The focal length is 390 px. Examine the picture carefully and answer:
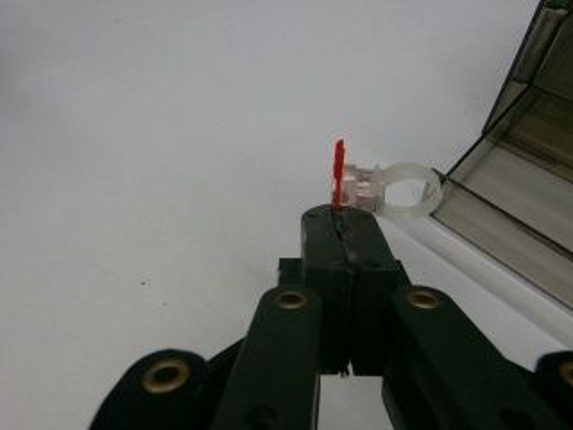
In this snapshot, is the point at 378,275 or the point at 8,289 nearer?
the point at 378,275

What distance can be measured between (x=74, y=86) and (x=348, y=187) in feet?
0.78

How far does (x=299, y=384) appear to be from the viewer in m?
0.05

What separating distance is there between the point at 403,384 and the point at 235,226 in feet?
0.42

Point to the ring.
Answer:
(394, 190)

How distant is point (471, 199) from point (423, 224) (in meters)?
0.03

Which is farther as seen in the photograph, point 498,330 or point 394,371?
point 498,330

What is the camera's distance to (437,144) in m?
0.20

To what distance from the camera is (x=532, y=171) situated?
0.603 ft

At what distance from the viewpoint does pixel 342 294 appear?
0.252 ft

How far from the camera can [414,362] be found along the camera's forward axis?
0.197 feet

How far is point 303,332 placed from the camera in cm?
6.3

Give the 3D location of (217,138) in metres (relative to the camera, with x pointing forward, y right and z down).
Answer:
(0.219, -0.038, -0.042)

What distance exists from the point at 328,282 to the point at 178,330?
105 mm

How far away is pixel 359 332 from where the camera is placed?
2.95 inches

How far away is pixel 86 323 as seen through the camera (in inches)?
6.55

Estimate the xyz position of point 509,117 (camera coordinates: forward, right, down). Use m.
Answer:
(0.187, 0.110, -0.048)

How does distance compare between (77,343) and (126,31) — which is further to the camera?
(126,31)
